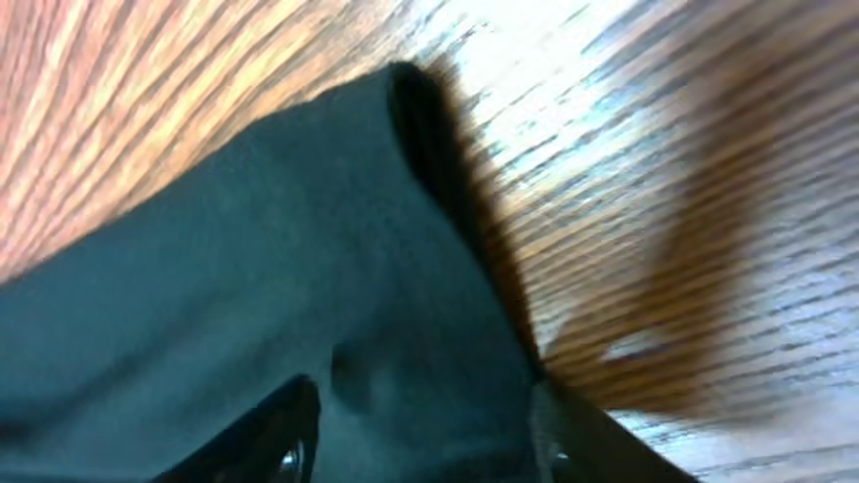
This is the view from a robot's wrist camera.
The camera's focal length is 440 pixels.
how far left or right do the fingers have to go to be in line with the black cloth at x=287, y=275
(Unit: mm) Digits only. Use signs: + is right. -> -36
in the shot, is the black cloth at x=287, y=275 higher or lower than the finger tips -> higher
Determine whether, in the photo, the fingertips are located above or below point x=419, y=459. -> above
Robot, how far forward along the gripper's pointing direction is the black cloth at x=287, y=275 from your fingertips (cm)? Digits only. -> 2.6
